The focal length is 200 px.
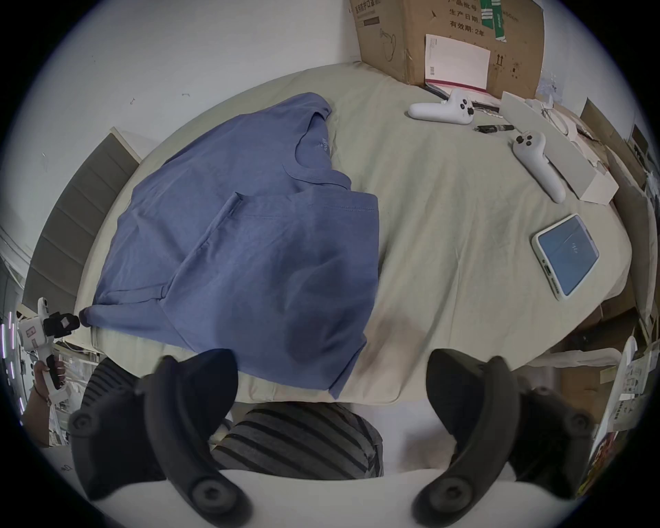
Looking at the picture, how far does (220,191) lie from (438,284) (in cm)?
28.5

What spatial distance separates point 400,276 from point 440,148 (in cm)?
19.2

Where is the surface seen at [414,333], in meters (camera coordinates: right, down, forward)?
(0.063, 0.052, 0.132)

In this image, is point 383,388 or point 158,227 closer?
point 383,388

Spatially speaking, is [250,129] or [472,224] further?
[250,129]

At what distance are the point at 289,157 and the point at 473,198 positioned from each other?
230mm

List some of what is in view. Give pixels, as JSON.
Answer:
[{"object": "phone", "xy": [565, 255]}]

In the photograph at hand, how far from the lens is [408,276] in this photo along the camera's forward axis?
147 millimetres

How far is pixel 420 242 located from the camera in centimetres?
15.3

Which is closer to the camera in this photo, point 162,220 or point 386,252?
point 386,252

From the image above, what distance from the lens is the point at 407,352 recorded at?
128mm

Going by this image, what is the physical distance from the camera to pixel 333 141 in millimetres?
237

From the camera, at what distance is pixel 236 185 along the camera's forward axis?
232mm

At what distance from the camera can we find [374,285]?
5.67 inches

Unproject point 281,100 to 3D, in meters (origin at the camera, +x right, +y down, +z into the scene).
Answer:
(-0.128, -0.431, 0.384)

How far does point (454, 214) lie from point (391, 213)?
0.208 feet

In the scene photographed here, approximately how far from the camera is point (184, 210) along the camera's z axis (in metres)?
0.240

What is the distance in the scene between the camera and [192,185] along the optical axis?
27.0 cm
